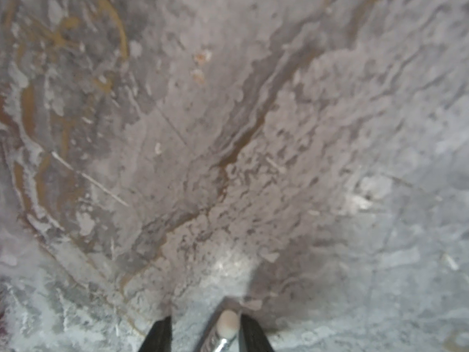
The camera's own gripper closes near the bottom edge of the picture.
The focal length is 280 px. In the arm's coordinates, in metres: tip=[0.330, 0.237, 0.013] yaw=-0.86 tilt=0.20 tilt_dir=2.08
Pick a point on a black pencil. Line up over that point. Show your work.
Black pencil: pixel (215, 346)
Where the gripper would land: (210, 330)
Offset right in the image ≈ 0.002 m
Offset up in the image ≈ -0.007 m
Image right, in the arm's axes = (cos(yaw), sin(yaw)) = (cos(-0.86), sin(-0.86)) = (0.652, -0.758)
Image up, in the arm's axes = (-sin(yaw), cos(yaw)) = (0.758, 0.652)
Move = offset right * image right + offset up * image up = 0.002 * (0.652, -0.758) + (-0.007) * (0.758, 0.652) = (-0.004, -0.006) m
New position = tip + move = (0.330, 0.237) + (-0.004, -0.006) = (0.326, 0.231) m
Distance to move = sqrt((-0.004)^2 + (-0.006)^2) = 0.007 m
Already lined up (within 0.02 m)? 0.007 < 0.02, so yes
